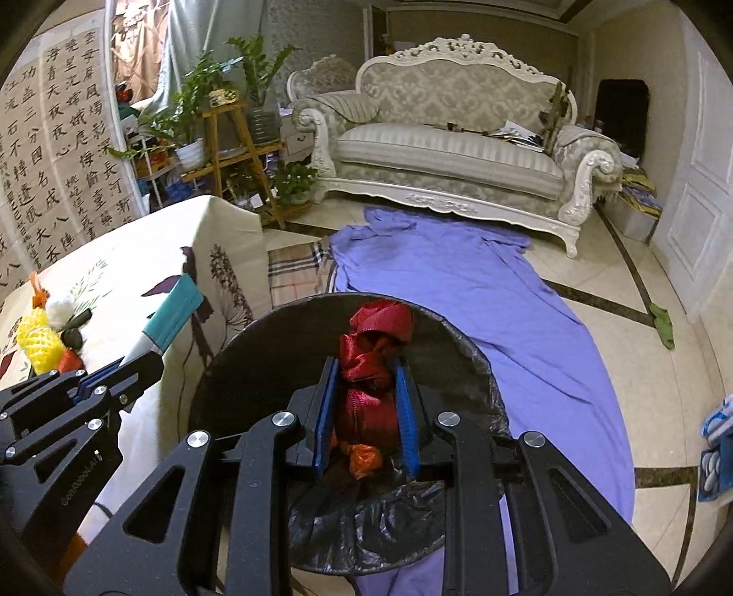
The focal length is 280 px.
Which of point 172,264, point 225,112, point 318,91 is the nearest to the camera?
point 172,264

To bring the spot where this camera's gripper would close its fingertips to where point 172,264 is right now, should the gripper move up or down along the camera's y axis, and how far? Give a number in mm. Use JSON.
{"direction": "up", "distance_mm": 70}

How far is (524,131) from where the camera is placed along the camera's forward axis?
1.346 meters

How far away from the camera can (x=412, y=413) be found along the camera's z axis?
84 millimetres

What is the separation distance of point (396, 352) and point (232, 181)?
1.512 m

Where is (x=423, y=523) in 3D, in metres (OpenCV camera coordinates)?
(0.042, 0.171, 0.159)

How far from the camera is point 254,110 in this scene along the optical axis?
3.663ft

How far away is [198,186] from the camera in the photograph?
139.6 cm

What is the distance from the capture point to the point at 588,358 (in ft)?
2.638

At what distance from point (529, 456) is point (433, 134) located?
1548 millimetres

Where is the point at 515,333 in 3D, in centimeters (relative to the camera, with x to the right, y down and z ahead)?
(53.9, 13.9, 92.4)

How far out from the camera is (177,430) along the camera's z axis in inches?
5.90

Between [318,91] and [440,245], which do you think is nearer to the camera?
[440,245]

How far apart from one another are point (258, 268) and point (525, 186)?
1.272 m

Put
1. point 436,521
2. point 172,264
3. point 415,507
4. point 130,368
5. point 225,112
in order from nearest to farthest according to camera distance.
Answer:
point 130,368 → point 436,521 → point 415,507 → point 172,264 → point 225,112

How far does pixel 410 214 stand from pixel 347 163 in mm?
476

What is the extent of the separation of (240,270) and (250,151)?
1049mm

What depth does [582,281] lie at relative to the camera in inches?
44.69

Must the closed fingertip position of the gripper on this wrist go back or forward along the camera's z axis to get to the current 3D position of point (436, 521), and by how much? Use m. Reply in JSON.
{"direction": "forward", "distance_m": 0.025}

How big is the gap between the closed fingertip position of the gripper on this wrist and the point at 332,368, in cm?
2.5

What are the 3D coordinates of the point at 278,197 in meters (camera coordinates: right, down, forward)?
(-0.514, -0.566, 1.503)

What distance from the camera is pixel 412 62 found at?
60.77 inches

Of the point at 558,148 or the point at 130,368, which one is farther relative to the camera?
the point at 558,148

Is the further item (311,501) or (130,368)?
(311,501)

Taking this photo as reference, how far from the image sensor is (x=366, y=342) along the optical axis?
11.8cm

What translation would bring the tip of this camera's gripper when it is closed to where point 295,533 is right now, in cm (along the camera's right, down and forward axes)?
(-5.5, 14.0, 2.0)

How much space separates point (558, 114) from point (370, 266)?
5.020ft
